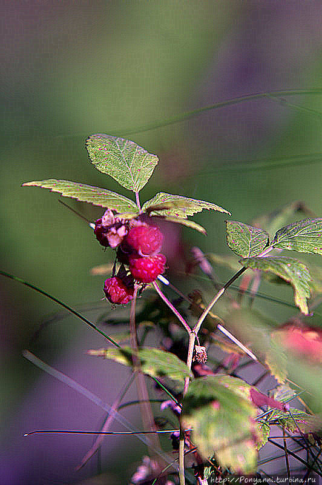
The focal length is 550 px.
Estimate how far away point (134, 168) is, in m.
0.231
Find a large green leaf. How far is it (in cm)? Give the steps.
Position in the image: (88, 194)
Opposite edges: (22, 183), (136, 207)
Apparent span = √((136 − 22)² + (207 − 183)²) = 116 px
Physical span ≈ 4.5 cm
Depth = focal length × physical span / apparent span = 550 × 4.5 / 116 = 21.3 cm
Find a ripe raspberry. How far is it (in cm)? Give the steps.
Position in the image: (144, 239)
Opposite edges: (124, 239), (163, 240)
Apparent span = √((163 − 124)² + (240 − 239)²) = 39 px
Physical span ≈ 1.4 cm
Depth = focal length × physical span / apparent span = 550 × 1.4 / 39 = 19.7 cm
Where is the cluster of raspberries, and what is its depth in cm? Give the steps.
Position in the image: (130, 254)
Opposite edges: (119, 215), (131, 299)
Apparent span = √((131 − 119)² + (299 − 215)²) = 85 px
Physical span ≈ 3.1 cm
Depth = focal length × physical span / apparent span = 550 × 3.1 / 85 = 20.1 cm
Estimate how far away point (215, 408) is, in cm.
17.1
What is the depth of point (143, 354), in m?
0.185
